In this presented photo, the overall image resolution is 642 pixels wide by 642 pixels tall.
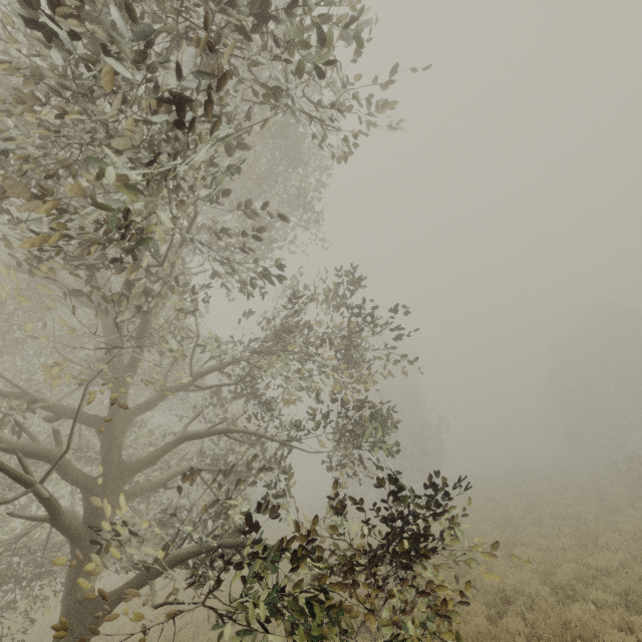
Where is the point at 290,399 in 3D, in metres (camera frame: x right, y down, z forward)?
(-0.64, 1.64, 6.70)

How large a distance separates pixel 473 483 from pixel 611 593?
29.6m

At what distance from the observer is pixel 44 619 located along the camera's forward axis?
12188 millimetres

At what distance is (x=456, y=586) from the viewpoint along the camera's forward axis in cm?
938

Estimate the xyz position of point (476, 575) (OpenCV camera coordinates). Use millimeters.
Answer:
(4859, 7922, 10000)

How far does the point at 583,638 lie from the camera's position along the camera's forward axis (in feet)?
22.0

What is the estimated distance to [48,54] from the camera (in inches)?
90.4

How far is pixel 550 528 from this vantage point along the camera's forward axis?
14195 mm

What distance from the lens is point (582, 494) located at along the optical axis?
18406 mm

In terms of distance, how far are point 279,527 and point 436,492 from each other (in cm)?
2555

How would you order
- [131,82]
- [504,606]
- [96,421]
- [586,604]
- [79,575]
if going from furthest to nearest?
[504,606]
[586,604]
[96,421]
[79,575]
[131,82]

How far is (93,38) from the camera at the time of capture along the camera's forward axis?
272 centimetres

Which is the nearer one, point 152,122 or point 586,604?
point 152,122

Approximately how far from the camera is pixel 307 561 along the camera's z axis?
4.28 m

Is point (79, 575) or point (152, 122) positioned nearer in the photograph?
point (152, 122)

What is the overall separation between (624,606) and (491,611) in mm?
2860

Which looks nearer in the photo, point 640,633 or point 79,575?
point 79,575

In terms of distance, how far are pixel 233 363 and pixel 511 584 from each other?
9.74 m

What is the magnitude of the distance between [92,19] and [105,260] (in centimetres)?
244

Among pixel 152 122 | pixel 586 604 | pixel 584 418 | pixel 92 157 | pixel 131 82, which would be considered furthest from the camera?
pixel 584 418
